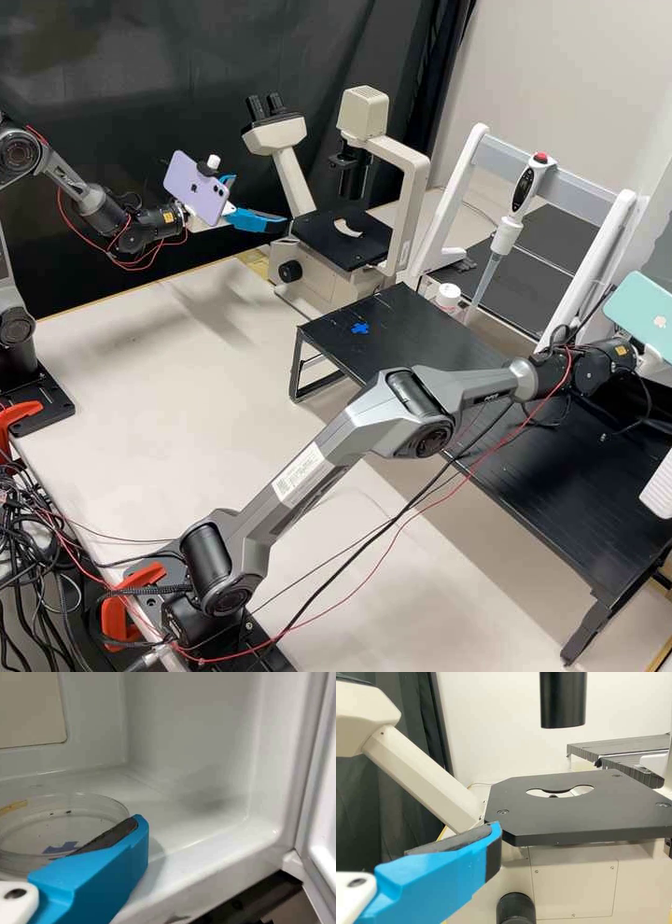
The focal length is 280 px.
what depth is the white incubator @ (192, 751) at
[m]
0.284

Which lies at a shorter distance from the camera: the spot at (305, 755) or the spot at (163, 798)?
spot at (305, 755)

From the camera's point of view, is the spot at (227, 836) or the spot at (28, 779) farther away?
spot at (28, 779)

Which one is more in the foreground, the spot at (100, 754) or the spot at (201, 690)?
spot at (201, 690)

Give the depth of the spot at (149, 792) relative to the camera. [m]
0.312

